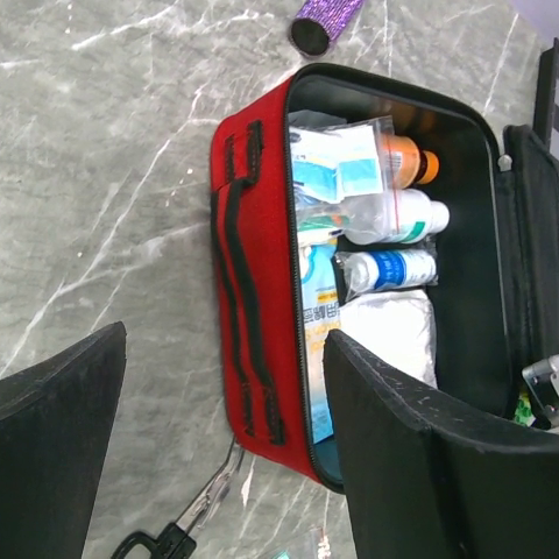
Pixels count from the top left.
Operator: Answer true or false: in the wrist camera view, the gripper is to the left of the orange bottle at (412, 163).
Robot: true
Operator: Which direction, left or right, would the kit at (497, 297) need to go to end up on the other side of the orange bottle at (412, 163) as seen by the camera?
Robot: left
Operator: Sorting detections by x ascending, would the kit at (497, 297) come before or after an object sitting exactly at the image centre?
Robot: after
